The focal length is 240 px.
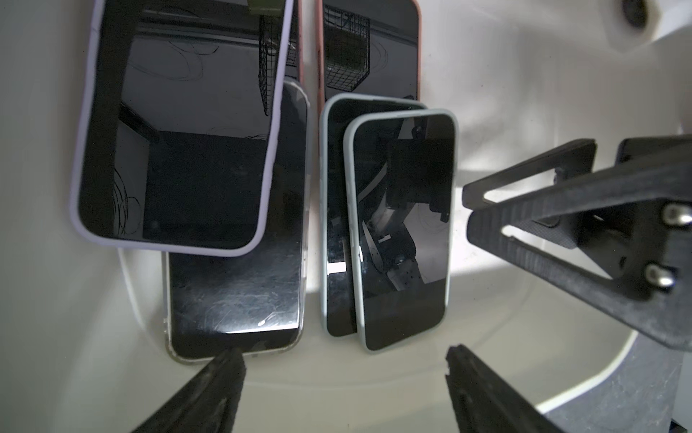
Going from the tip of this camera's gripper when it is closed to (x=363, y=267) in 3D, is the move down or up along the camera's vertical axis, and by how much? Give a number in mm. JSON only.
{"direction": "up", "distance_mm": 22}

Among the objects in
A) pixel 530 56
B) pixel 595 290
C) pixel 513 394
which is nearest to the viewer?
pixel 513 394

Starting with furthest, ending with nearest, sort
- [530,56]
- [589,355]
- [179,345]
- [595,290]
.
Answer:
1. [530,56]
2. [589,355]
3. [179,345]
4. [595,290]

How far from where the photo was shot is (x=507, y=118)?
0.20 meters

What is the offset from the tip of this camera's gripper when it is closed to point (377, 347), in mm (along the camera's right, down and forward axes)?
(23, 33, 73)

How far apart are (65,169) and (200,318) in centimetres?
8.5

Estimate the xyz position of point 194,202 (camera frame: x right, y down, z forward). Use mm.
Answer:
(-67, -7, 108)

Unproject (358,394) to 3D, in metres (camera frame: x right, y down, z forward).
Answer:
(0.009, 0.099, 0.146)

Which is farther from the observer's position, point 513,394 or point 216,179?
point 216,179

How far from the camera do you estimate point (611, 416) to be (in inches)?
12.99

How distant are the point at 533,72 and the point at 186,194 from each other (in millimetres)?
273

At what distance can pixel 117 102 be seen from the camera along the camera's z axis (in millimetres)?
100

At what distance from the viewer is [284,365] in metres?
0.15

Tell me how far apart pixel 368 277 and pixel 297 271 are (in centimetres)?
4.5

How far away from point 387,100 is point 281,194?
8.0 centimetres

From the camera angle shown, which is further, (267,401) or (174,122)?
(267,401)

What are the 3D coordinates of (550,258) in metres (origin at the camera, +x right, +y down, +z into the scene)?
(0.092, 0.016, 0.107)

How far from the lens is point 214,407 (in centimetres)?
7.6

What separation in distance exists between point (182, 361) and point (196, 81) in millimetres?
136

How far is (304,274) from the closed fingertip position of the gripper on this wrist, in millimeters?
61

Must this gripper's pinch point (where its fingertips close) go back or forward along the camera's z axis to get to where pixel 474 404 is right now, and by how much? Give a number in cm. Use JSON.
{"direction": "back", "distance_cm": 2.0}

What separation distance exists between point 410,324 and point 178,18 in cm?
20.9

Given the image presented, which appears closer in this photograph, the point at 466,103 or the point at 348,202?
the point at 348,202

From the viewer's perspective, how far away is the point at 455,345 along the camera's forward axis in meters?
0.19

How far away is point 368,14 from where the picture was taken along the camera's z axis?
14.9 cm

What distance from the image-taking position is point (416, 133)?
149mm

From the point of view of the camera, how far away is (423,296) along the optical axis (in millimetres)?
175
